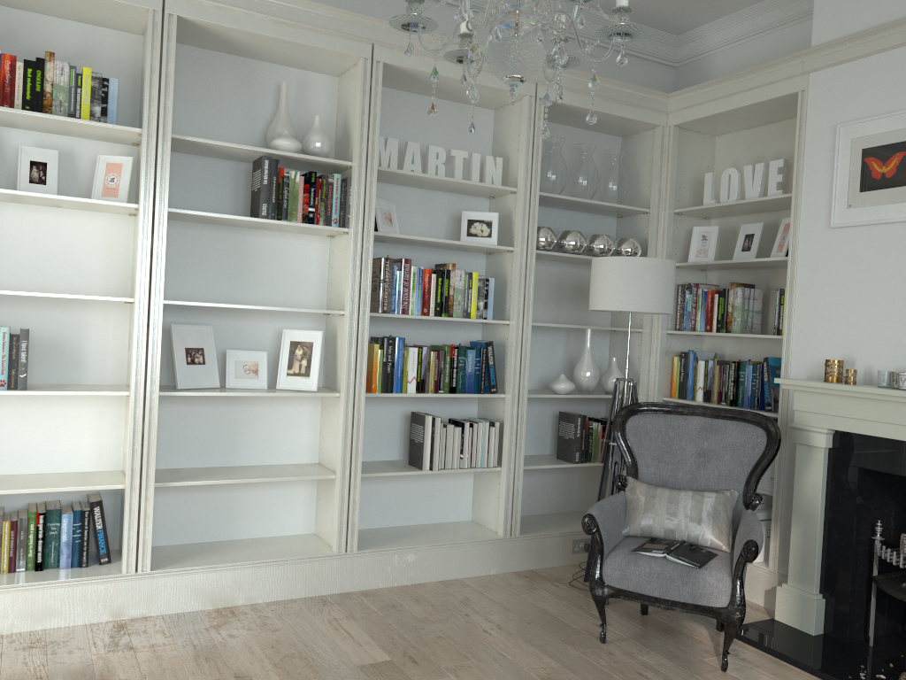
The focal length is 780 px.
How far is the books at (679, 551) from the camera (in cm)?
340.6
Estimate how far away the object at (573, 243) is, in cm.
462.1
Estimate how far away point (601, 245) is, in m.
4.655
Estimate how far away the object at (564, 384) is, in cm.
459.7
